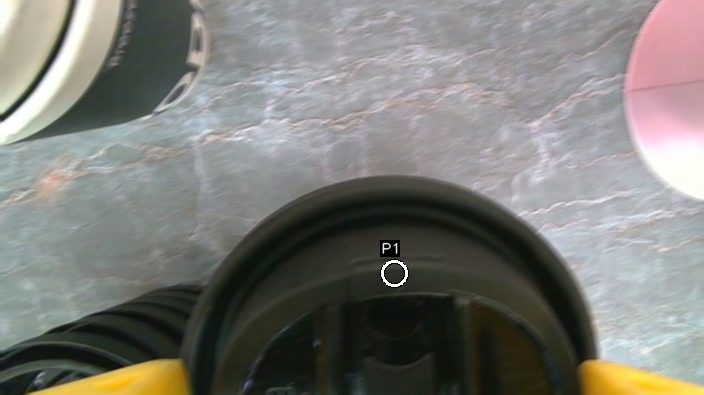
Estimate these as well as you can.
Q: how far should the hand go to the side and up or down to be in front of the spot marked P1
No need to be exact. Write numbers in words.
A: Right: zero centimetres; up: three centimetres.
